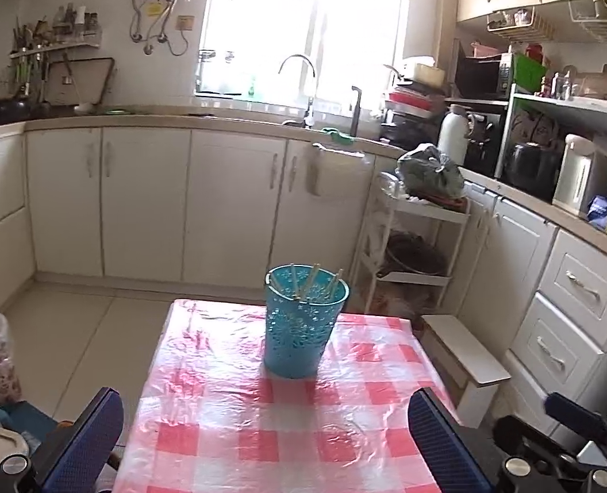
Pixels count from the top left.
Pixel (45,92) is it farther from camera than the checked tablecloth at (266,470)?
Yep.
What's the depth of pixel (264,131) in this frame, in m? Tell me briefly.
The depth of pixel (264,131) is 1.298 m.
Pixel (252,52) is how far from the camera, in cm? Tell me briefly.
The depth of pixel (252,52) is 169.7 cm.
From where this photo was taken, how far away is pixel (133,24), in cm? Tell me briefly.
From where the picture was taken, pixel (133,24) is about 143.0 cm away.
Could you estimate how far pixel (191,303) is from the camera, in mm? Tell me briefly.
The depth of pixel (191,303) is 699 mm.
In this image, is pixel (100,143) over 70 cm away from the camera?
Yep.
